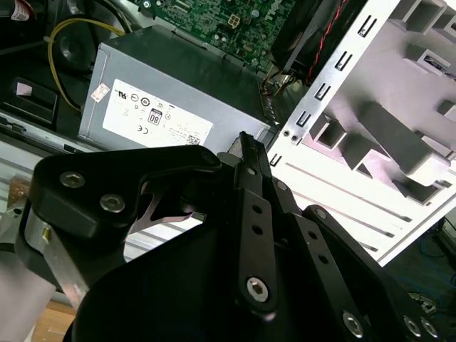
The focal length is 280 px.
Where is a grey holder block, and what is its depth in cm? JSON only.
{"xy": [420, 163], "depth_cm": 24.1}
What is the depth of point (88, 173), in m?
0.080
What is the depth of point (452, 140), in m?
0.376
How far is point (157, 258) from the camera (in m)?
0.068
